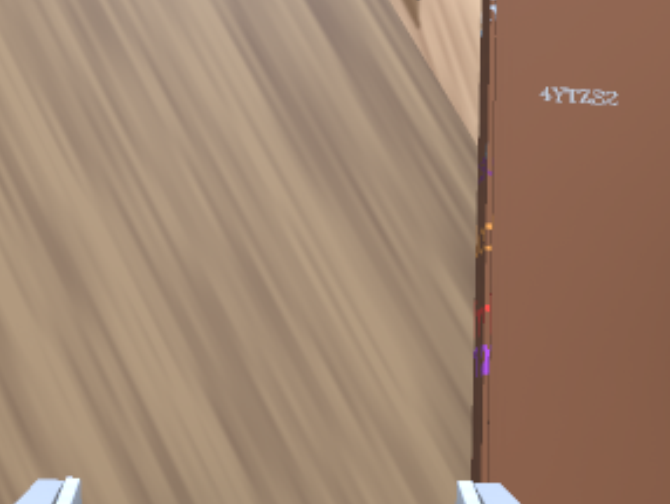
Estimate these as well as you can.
### Estimate the camera's range to the book located at (612, 191). Tell me briefly.
Approximately 0.199 m.

### Please tell me the depth of point (333, 380) as seen from the camera. Tell me briefly.
Point (333, 380) sits about 0.196 m away.

### Give me the range from the camera to point (666, 409). Tell me briefly.
Somewhere near 0.190 m.

### How far off is point (294, 348) from whoever took this picture? Tell me briefly.
The camera is 0.197 m from point (294, 348).

### Can you estimate how far point (666, 409) is from point (333, 380)? Tell me briefly.
About 0.062 m apart.

### What's the depth to point (600, 268)? Tell me briefly.
About 0.195 m from the camera.

